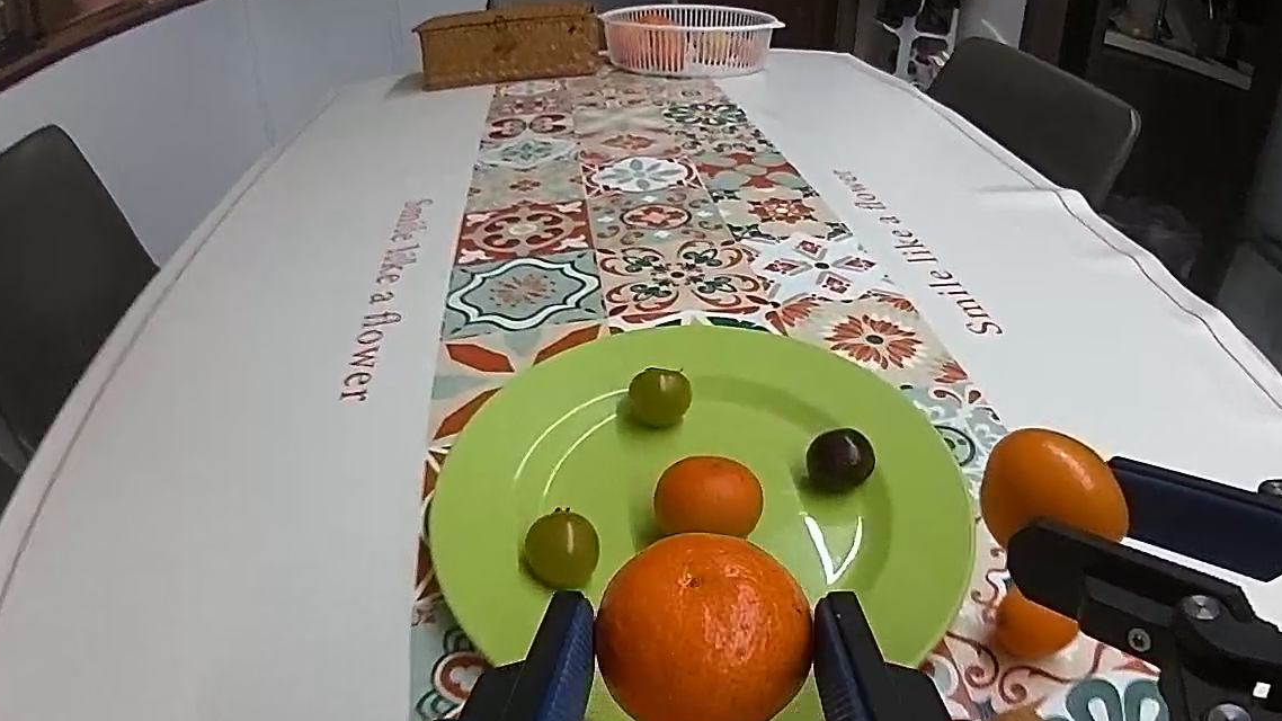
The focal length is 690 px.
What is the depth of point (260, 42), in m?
1.406
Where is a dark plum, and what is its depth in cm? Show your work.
Position in the image: (842, 460)
Endpoints: (806, 461), (874, 461)
Size in pixels = 874 − 806 = 68 px
True size ≈ 2.9 cm
Depth = focal length × true size / size in pixels = 690 × 2.9 / 68 = 29.4 cm
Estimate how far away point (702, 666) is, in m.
0.111
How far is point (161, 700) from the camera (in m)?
0.203
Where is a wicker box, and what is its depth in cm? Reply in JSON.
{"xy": [509, 46], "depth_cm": 83.1}
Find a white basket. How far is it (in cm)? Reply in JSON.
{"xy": [692, 41], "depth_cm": 86.2}
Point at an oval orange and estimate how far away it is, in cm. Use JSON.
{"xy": [1052, 497], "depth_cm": 13.7}
